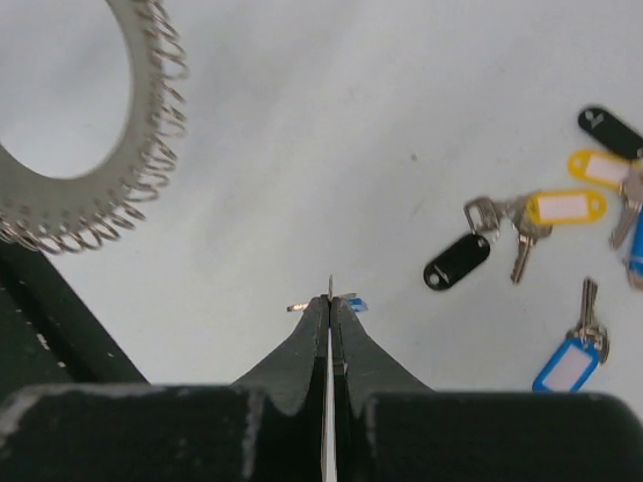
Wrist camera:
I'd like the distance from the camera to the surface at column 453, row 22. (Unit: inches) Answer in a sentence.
The camera sees the surface at column 453, row 22 at a depth of 13.0in.
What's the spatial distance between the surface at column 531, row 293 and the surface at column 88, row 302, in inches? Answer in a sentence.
In the real scene, the surface at column 531, row 293 and the surface at column 88, row 302 are separated by 12.5in, point to point.
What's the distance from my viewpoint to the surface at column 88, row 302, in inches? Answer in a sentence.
Looking through the camera, the surface at column 88, row 302 is about 13.7in away.
